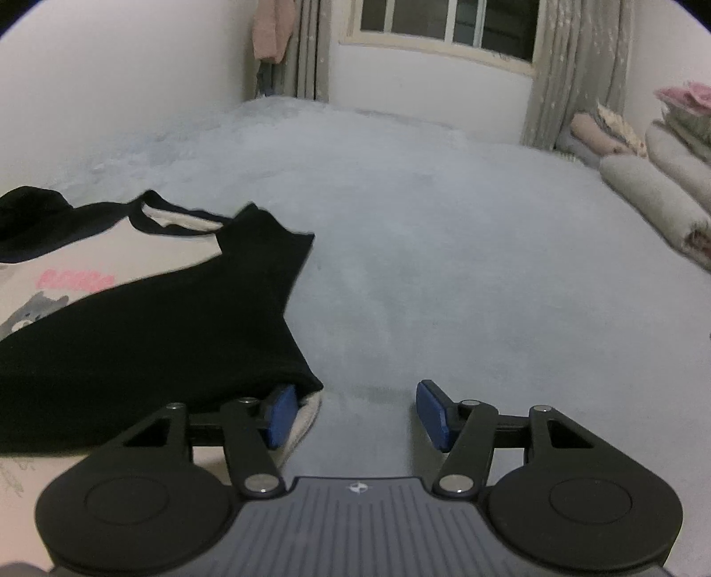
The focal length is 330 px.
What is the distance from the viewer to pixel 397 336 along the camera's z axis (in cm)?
21.0

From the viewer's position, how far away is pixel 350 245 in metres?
0.296

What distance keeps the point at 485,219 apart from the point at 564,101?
215.5cm

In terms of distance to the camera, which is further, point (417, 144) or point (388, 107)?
point (388, 107)

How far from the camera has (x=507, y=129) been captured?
1.957 metres

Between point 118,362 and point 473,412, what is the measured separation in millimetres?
183

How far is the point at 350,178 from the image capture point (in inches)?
17.70

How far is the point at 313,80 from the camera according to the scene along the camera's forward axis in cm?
190.7

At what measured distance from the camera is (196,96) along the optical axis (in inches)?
60.15

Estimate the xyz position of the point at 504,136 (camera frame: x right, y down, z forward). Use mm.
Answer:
(1072, -1241, 2000)

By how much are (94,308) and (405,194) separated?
0.379 meters

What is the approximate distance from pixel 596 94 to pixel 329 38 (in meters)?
1.950

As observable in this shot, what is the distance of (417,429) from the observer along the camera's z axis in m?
0.159

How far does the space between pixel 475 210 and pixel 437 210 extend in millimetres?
62

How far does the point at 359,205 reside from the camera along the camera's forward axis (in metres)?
0.375

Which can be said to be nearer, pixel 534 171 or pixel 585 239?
pixel 585 239

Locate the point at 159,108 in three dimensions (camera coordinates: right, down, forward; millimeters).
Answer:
(-1047, -1058, 1287)

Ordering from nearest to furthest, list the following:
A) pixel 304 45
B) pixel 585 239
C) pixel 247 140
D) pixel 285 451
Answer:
pixel 285 451 → pixel 585 239 → pixel 247 140 → pixel 304 45

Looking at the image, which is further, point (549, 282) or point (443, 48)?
point (443, 48)

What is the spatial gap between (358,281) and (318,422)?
12.4 centimetres

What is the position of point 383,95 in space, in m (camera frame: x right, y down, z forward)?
(0.189, -1.514, 2.008)

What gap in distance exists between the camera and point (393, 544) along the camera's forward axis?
40 millimetres

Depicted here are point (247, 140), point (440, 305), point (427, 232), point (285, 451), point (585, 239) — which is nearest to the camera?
point (285, 451)
